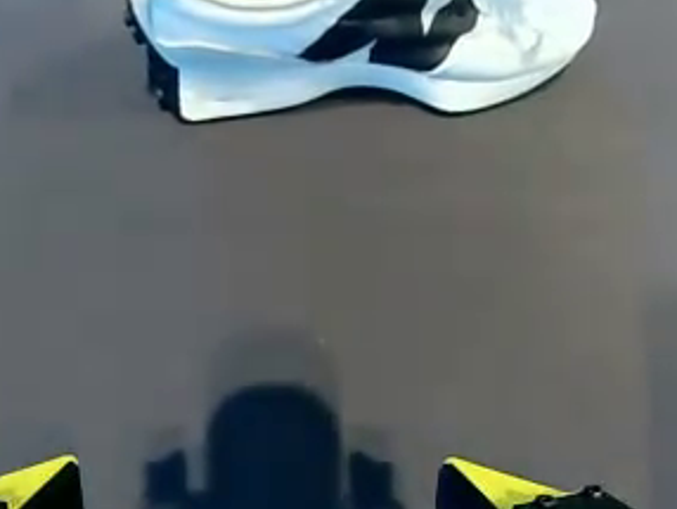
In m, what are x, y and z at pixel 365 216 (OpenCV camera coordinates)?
(0.015, -0.021, 0.274)

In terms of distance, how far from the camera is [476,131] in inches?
11.60

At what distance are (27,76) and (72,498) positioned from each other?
0.982 feet

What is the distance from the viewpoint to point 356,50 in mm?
246

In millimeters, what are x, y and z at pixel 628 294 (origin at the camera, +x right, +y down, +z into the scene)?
(189, 22, 282)

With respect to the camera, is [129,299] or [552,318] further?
[552,318]

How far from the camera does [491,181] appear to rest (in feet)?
0.945

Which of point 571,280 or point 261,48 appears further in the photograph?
point 571,280

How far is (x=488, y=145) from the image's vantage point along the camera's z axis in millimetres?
293

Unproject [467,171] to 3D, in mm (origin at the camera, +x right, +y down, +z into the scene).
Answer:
(77, -49, 287)

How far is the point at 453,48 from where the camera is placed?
0.254 meters

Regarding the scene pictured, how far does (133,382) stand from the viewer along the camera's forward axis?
239 mm

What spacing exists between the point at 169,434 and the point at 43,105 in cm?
22.1

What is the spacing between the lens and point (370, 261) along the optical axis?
10.56 inches

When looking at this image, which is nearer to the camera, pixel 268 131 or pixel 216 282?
pixel 216 282

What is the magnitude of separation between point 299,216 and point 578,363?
18.5cm

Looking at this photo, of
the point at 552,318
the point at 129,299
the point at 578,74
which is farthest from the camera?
the point at 578,74

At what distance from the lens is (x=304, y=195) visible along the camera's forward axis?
27.3cm

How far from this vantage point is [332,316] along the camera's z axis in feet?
0.850

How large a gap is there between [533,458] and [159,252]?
240 millimetres

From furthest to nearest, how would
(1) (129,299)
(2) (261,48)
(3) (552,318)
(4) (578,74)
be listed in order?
(4) (578,74)
(3) (552,318)
(1) (129,299)
(2) (261,48)

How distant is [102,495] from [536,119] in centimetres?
34.5

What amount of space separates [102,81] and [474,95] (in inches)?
9.06
